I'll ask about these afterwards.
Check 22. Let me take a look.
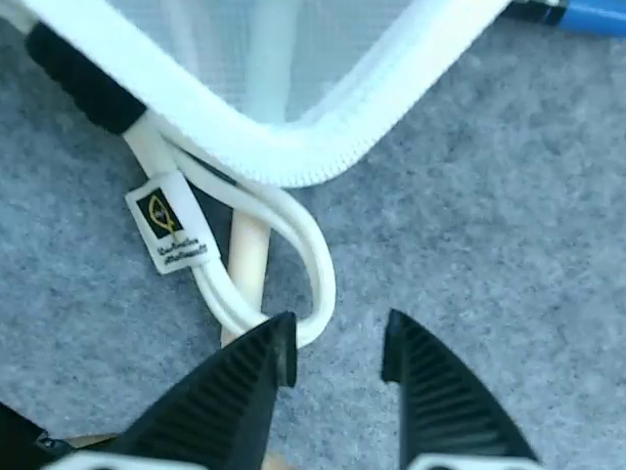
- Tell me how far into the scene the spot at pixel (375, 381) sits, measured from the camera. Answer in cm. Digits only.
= 17.0
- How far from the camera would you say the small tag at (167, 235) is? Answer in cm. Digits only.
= 14.5
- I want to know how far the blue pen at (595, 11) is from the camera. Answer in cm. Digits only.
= 11.8
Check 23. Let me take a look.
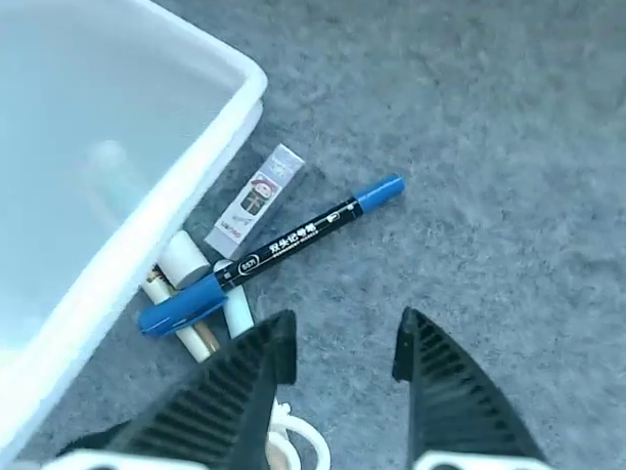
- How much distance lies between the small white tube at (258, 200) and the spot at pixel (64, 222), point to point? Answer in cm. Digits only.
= 10.1
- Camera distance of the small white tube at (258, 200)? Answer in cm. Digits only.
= 22.6
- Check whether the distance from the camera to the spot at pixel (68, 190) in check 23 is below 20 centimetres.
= no
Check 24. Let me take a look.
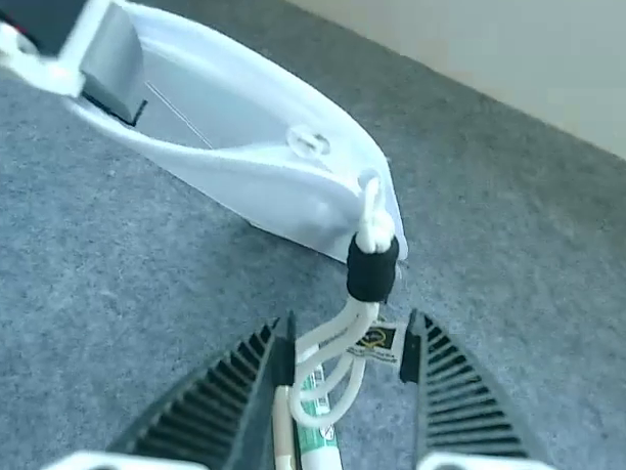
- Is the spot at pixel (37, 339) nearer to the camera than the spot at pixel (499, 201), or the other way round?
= spot at pixel (37, 339)
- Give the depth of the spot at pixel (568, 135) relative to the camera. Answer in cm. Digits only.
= 43.6
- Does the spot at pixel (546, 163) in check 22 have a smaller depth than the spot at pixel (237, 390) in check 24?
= no
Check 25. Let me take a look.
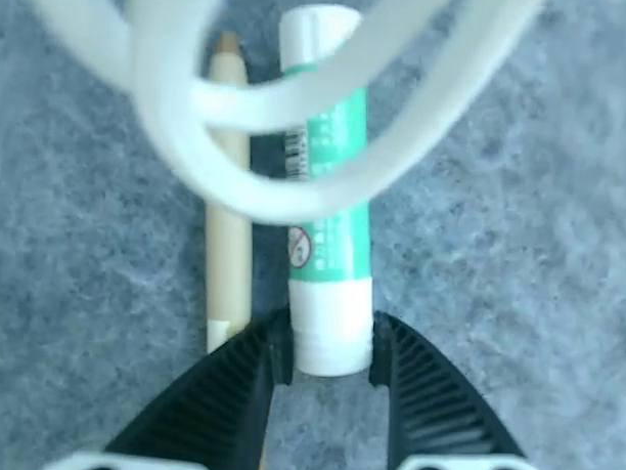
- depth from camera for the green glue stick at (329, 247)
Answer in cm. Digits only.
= 10.4
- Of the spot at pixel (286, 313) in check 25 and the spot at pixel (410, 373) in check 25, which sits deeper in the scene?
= spot at pixel (286, 313) in check 25
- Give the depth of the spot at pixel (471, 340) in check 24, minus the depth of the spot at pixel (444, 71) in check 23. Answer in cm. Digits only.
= 4.9
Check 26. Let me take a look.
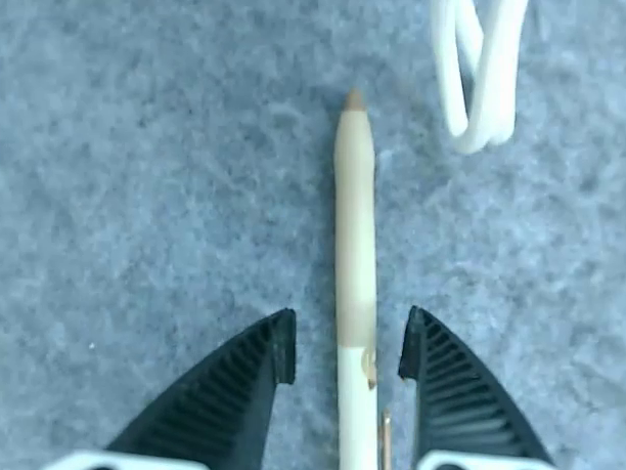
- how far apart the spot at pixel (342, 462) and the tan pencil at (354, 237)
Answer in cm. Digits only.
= 6.2
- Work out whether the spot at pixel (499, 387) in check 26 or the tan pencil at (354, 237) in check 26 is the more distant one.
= tan pencil at (354, 237) in check 26
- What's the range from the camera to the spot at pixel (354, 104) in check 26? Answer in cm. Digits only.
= 12.8
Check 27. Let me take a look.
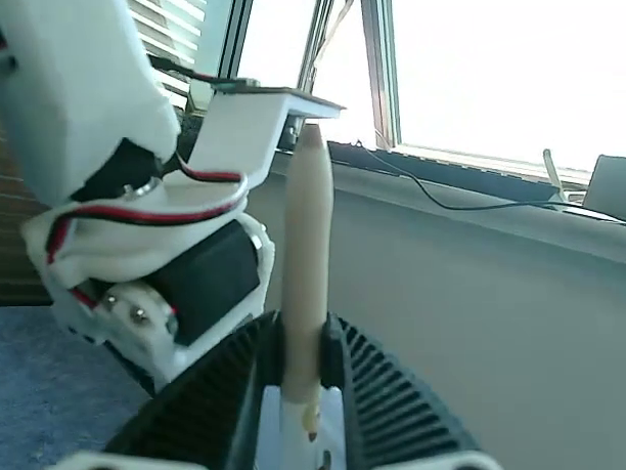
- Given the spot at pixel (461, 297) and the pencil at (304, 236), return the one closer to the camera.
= pencil at (304, 236)
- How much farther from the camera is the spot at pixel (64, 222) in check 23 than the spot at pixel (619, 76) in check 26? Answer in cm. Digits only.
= 11.3
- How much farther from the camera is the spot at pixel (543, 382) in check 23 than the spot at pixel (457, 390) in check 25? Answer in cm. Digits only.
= 12.0
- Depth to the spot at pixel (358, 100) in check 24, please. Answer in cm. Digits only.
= 46.4
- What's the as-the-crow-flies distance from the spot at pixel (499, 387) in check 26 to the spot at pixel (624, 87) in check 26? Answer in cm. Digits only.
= 9.6
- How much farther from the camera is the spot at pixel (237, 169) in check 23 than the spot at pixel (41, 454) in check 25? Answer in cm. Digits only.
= 12.2
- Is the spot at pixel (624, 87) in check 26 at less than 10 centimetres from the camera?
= no
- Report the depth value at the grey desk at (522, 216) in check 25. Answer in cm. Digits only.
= 12.0
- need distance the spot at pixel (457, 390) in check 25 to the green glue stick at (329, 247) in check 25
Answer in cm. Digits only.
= 4.0
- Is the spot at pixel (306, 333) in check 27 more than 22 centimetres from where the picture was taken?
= no
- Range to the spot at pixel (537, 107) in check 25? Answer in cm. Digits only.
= 11.9
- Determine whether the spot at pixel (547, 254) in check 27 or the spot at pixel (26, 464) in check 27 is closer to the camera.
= spot at pixel (26, 464) in check 27
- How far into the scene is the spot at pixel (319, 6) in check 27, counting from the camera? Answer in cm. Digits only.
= 89.1
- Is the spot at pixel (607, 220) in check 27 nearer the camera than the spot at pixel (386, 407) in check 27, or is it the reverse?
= spot at pixel (386, 407) in check 27
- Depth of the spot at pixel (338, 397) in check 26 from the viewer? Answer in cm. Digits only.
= 12.8
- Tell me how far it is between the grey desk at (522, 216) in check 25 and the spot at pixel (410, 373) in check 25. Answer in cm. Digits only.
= 5.4
